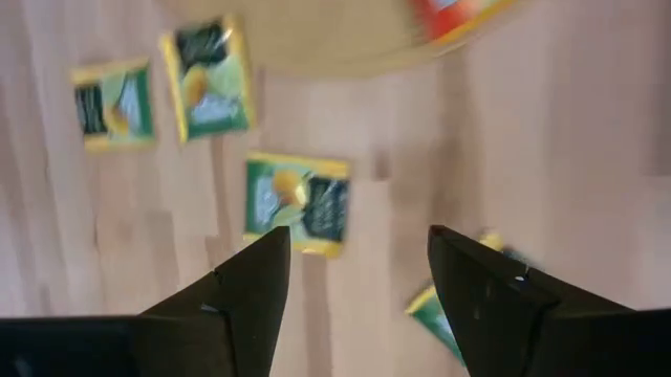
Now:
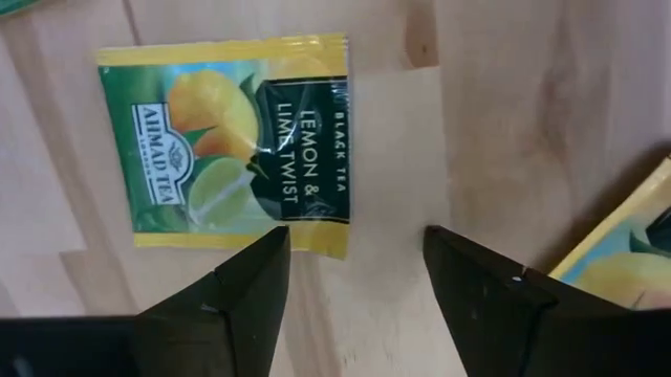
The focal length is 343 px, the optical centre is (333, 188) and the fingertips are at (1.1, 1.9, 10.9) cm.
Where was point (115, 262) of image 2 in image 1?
[231, 245]
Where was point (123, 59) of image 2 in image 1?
[258, 157]
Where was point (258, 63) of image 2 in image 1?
[312, 168]
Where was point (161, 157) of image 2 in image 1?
[265, 200]
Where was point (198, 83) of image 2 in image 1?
[286, 173]
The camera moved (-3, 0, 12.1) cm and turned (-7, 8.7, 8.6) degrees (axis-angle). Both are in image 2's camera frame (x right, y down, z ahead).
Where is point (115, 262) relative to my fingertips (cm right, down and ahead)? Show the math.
In image 1: (231, 245)
Lens distortion: small
Without the rotation = (231, 245) rotated by (7, -8.7, -8.6) degrees = (181, 224)
Disparity in x = 181 - 115 = 66 px
Pixels from centre = 181 - 333 = -152 px
Depth = (focal length * move right - pixels from centre * move ahead) / disparity = (343 * (-3) - (-152) * 12.1) / 66 = (-1029 - (-1839.2)) / 66 = 810.2 / 66 = 12.3 cm
Right of the camera = (x - centre x) * depth / focal length = (115 - 333) * 12.3 / 343 = -7.8 cm
Down from the camera = (y - centre y) * depth / focal length = (262 - 188) * 12.3 / 343 = 2.7 cm
Offset = (right, down, depth) - fingertips = (-7.8, 2.7, 12.3) - (1.1, 1.9, 10.9) = (-8.9, 0.8, 1.4) cm
Between the fingers? no
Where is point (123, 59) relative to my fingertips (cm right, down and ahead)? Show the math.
In image 1: (258, 157)
Lens distortion: small
Without the rotation = (258, 157) rotated by (7, -8.7, -8.6) degrees = (192, 128)
Disparity in x = 192 - 123 = 69 px
Pixels from centre = 192 - 333 = -141 px
Depth = (focal length * move right - pixels from centre * move ahead) / disparity = (343 * (-3) - (-141) * 12.1) / 69 = (-1029 - (-1706.1)) / 69 = 677.1 / 69 = 9.8 cm
Right of the camera = (x - centre x) * depth / focal length = (123 - 333) * 9.8 / 343 = -6.0 cm
Down from the camera = (y - centre y) * depth / focal length = (59 - 188) * 9.8 / 343 = -3.7 cm
Offset = (right, down, depth) - fingertips = (-6.0, -3.7, 9.8) - (1.1, 1.9, 10.9) = (-7.1, -5.6, -1.1) cm
Between the fingers? no
